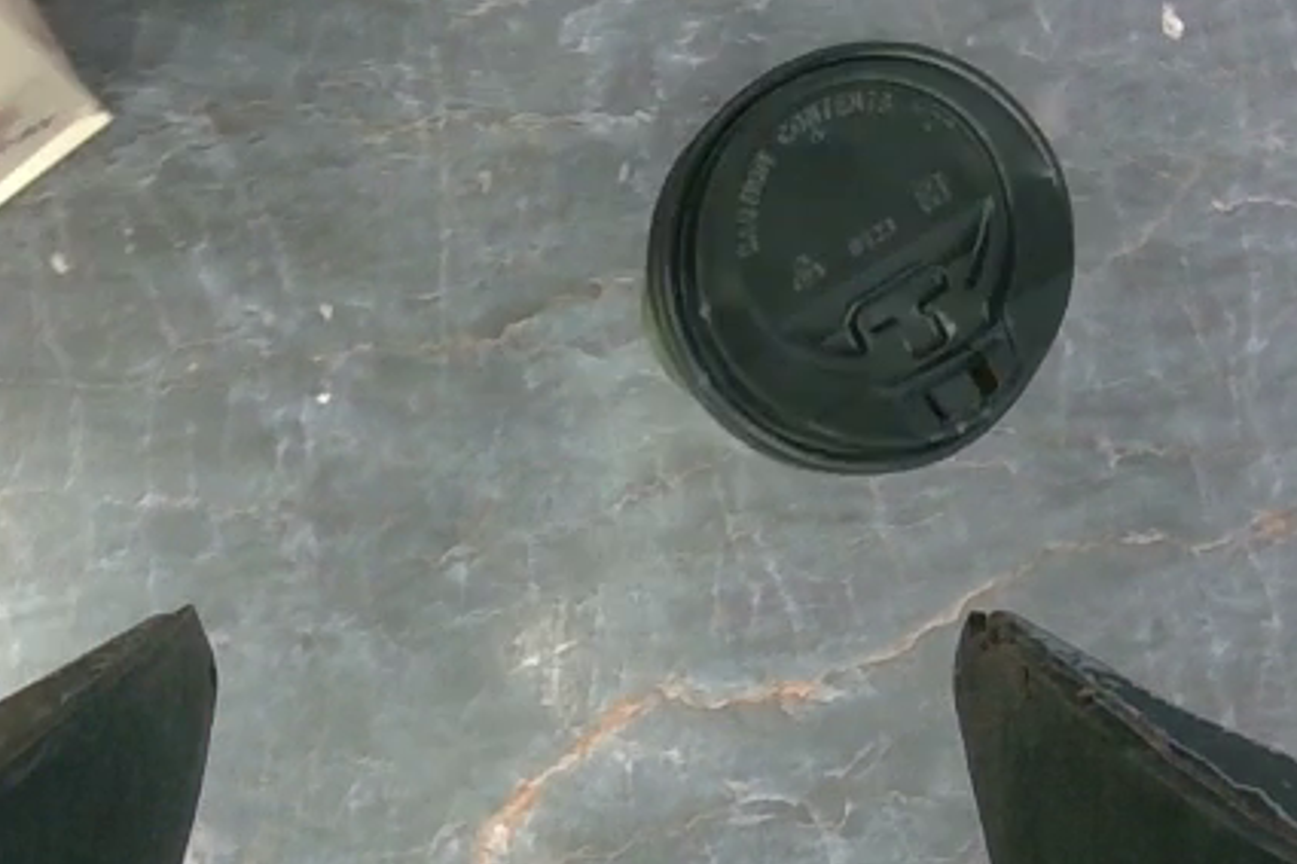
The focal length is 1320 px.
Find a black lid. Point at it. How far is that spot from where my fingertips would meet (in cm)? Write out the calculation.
Where the fingertips would meet: at (580, 638), depth ≈ 15.0 cm
Black lid: at (856, 254), depth ≈ 26.7 cm
Forward = object depth - fingertip depth = 26.7 - 15.0 = 11.7 cm
Right of the fingertips ≈ 5.4 cm
Down from the fingertips ≈ -6.4 cm
Total distance = sqrt(forward^2 + right^2 + down^2) = sqrt(11.7^2 + 5.4^2 + (-6.4)^2) = 14.4 cm
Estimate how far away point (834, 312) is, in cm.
26.8
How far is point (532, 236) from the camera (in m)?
0.375
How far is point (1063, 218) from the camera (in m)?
0.268
